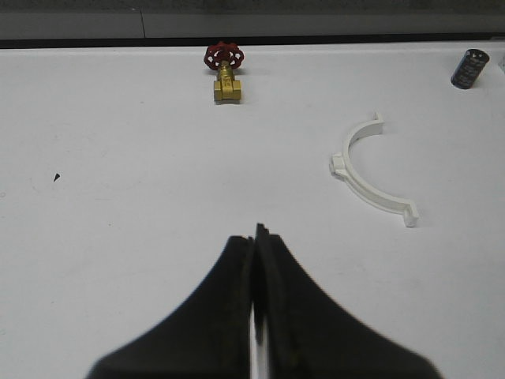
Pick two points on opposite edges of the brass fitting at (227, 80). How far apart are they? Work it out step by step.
Physical span ~ 3.0 cm
Edge pixels: (215, 80), (239, 80)
Span in the image = 239 - 215 = 24 px
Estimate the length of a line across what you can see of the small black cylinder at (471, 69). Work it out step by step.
Physical span ~ 2.8 cm
Edge pixels: (460, 63), (478, 74)
Span in the image = sqrt((478 - 460)**2 + (74 - 63)**2) = 21 px
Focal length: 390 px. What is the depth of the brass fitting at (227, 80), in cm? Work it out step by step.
Depth = focal length * physical span / span in the image = 390 * 3.0 / 24 = 48.8 cm
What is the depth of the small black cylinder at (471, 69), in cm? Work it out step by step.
Depth = focal length * physical span / span in the image = 390 * 2.8 / 21 = 52.0 cm
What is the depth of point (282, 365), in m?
0.06
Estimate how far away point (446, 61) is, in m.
0.57
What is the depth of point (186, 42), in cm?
56.9
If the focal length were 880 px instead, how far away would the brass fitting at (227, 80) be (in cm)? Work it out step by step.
Depth = focal length * physical span / span in the image = 880 * 3.0 / 24 = 110.0 cm
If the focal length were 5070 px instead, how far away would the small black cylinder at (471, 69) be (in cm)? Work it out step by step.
Depth = focal length * physical span / span in the image = 5070 * 2.8 / 21 = 676.0 cm
